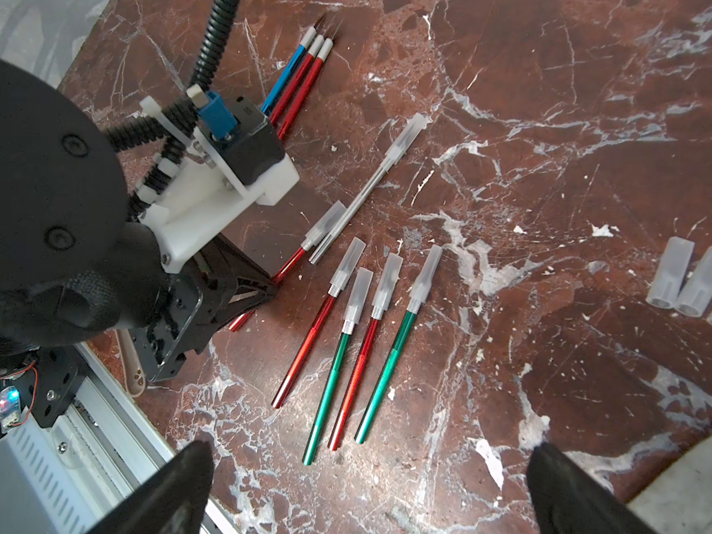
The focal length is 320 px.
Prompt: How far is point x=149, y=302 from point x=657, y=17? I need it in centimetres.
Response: Approx. 38 centimetres

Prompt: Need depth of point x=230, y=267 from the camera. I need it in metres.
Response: Approx. 0.23 metres

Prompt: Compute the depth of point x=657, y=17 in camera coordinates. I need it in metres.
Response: Approx. 0.23 metres

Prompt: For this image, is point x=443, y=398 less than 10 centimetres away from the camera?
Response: No

